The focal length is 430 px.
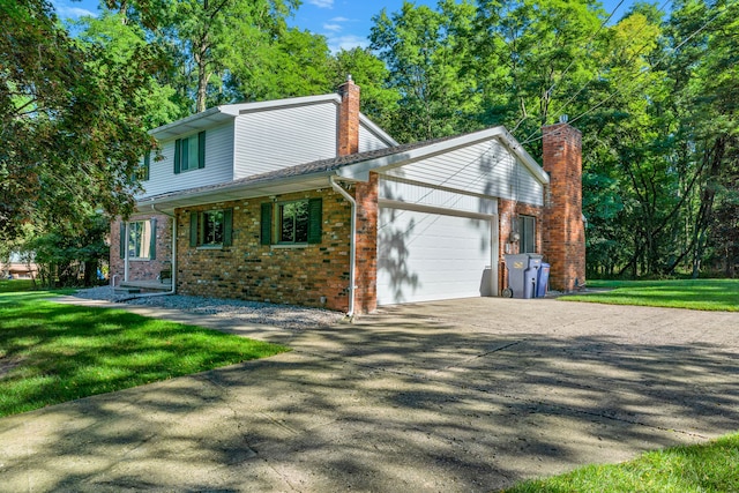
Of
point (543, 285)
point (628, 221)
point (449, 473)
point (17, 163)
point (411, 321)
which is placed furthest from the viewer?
point (628, 221)

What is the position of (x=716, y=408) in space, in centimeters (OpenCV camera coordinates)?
(274, 128, 344)

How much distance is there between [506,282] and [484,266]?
743mm

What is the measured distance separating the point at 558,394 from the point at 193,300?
9.21m

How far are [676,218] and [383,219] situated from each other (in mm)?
24538

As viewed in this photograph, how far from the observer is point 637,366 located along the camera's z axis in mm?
4660

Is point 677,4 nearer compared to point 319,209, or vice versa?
point 319,209

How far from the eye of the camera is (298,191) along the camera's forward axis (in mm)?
9289

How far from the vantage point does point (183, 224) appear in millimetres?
12594

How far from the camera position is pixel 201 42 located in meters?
23.7

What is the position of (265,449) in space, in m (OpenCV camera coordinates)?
(-0.68, 1.32, 2.83)

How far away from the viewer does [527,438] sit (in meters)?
2.93

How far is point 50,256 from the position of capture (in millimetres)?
18656

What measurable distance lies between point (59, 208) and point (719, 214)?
2934 centimetres

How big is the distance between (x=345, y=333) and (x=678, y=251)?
27523 mm

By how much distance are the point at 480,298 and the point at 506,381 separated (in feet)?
24.3

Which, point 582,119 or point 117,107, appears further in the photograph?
point 582,119

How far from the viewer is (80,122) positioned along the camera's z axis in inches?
219

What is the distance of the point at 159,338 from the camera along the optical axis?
6039 mm

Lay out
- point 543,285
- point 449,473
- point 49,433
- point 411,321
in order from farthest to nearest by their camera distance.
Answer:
1. point 543,285
2. point 411,321
3. point 49,433
4. point 449,473

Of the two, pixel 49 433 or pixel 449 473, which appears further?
pixel 49 433

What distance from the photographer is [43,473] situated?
255 centimetres

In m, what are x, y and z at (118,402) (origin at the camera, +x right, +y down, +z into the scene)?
(-2.17, 1.35, 3.76)
